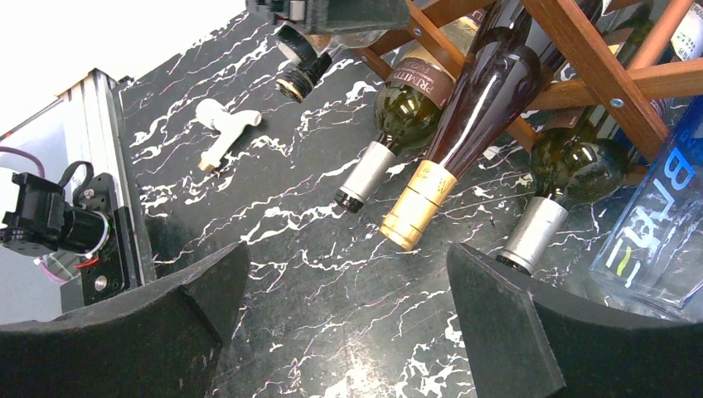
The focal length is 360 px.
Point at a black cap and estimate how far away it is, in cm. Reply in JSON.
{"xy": [345, 201], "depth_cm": 33.6}
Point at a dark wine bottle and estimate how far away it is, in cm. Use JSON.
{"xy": [513, 57], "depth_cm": 24.9}
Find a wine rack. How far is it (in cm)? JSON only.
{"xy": [611, 86], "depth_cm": 22.1}
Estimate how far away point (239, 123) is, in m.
0.497
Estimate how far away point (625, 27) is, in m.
0.293
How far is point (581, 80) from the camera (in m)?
0.249
